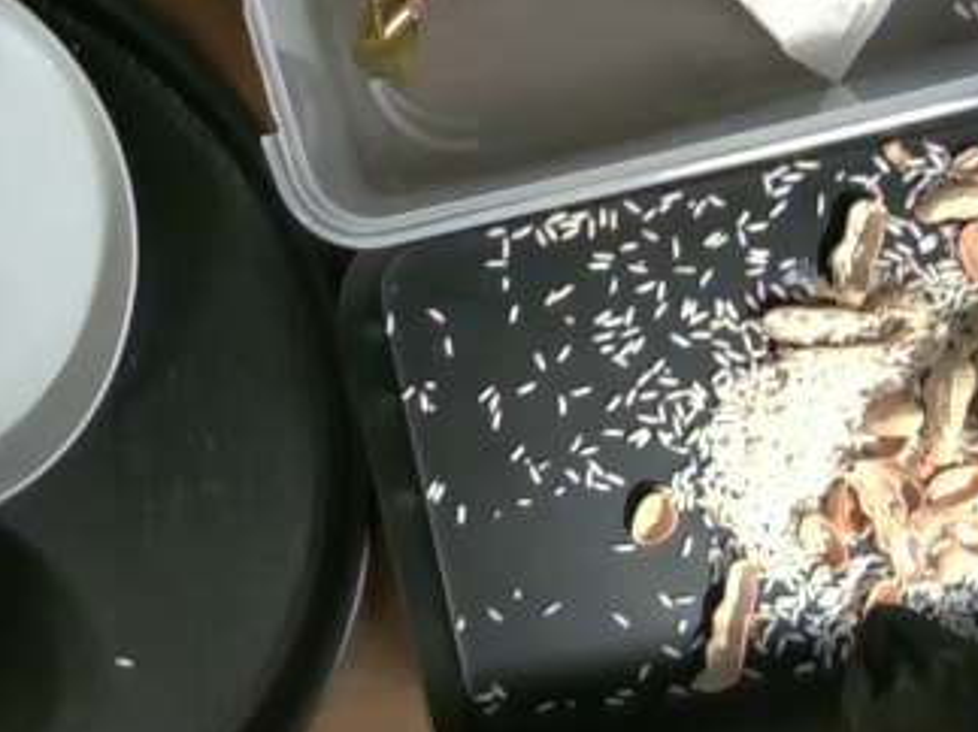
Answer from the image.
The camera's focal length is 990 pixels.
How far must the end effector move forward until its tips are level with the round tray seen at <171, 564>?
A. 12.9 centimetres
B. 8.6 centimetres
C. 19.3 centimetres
C
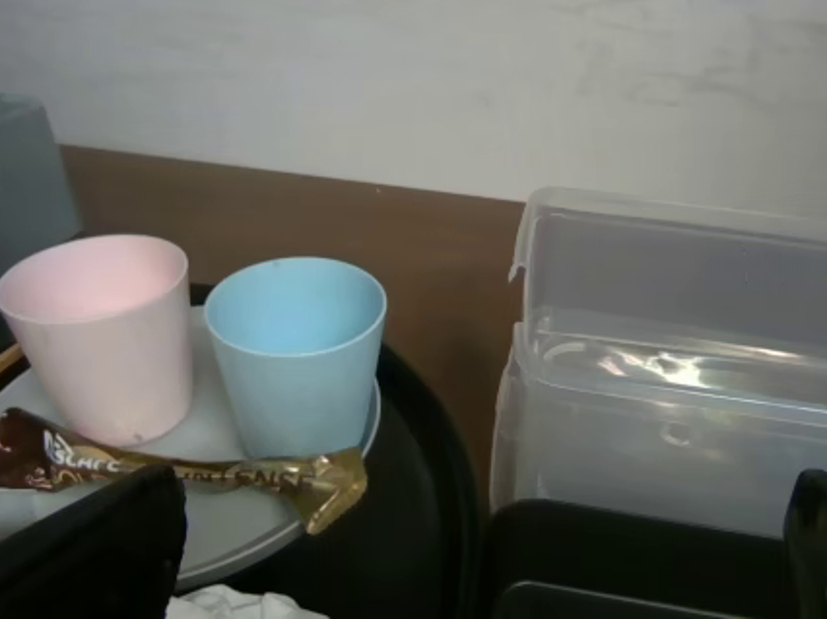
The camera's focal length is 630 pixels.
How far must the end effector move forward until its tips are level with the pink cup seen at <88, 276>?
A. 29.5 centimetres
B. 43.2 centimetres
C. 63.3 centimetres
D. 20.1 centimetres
D
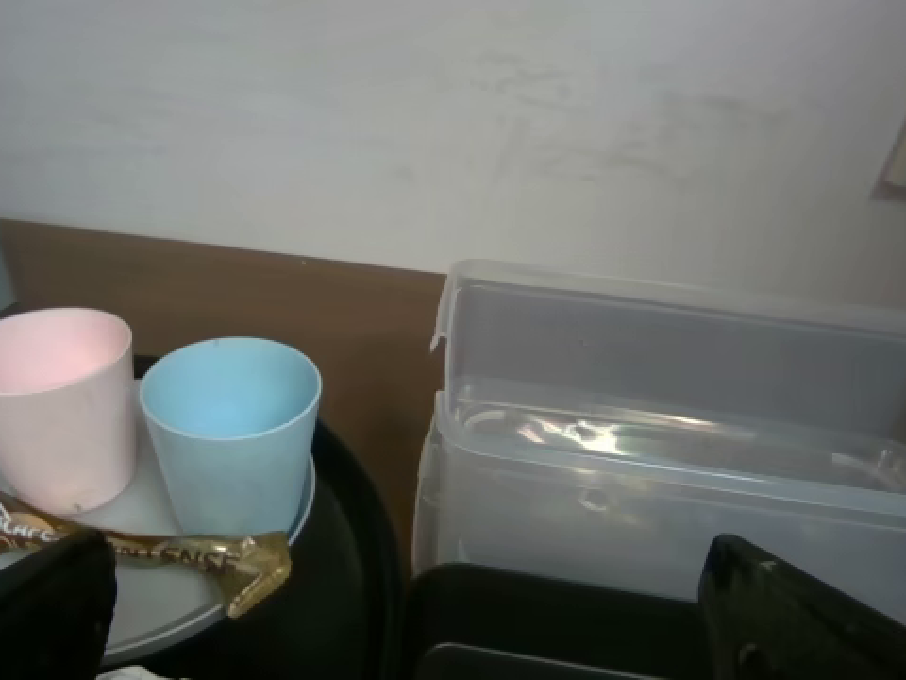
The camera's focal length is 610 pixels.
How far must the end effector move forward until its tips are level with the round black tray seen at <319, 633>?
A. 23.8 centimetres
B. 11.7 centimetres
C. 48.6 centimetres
B
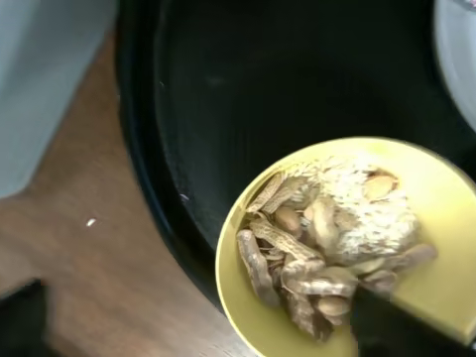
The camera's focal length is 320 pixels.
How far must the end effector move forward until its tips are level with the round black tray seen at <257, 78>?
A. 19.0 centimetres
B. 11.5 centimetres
B
